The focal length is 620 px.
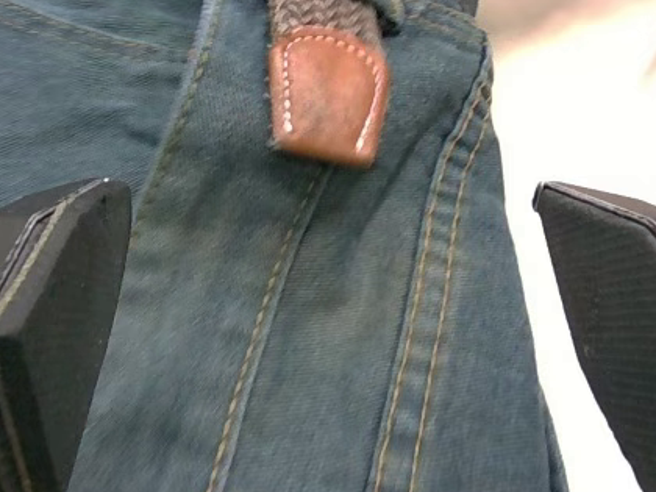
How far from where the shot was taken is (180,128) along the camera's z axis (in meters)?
0.16

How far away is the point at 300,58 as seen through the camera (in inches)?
6.29

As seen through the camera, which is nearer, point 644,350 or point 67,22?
point 644,350

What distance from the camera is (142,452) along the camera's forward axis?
0.13 metres

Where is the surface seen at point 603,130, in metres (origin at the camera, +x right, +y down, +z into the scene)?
(0.104, -0.044, 0.238)

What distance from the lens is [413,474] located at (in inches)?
5.62

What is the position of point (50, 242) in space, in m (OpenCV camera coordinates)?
(-0.032, 0.000, 0.069)

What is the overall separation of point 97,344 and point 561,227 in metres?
0.07

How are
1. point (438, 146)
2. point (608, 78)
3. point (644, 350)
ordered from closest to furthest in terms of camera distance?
point (644, 350), point (438, 146), point (608, 78)

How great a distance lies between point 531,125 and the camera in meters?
0.23

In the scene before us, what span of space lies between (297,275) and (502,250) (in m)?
0.06

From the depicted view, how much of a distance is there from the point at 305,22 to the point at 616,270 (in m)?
0.11

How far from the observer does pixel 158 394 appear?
14.1cm

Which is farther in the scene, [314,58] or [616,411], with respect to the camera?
[314,58]

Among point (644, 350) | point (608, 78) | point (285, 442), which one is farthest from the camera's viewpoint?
point (608, 78)

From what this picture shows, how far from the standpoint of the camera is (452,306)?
0.551ft

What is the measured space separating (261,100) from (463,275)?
0.241 ft

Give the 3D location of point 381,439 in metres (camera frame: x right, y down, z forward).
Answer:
(0.012, 0.044, 0.145)

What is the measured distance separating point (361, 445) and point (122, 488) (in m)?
0.05

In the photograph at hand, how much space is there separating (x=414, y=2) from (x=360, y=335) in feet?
0.40

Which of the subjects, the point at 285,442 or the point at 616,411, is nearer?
the point at 616,411

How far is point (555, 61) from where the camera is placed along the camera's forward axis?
0.839 feet

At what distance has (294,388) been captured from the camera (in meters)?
0.15
